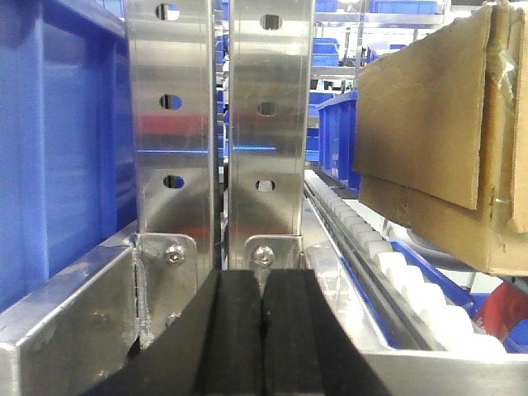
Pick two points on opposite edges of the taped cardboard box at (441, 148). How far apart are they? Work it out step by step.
Physical size: about 19.4 cm
Edge pixels: (441, 30), (441, 247)
Apparent size = 247 - 30 = 217 px
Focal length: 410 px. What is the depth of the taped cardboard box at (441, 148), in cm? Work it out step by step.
Depth = focal length * physical size / apparent size = 410 * 19.4 / 217 = 36.7 cm
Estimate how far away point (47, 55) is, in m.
0.205
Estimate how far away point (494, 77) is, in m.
0.286
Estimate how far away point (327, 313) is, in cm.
8.9
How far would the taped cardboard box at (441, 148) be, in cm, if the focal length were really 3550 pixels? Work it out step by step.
Depth = focal length * physical size / apparent size = 3550 * 19.4 / 217 = 317.4 cm
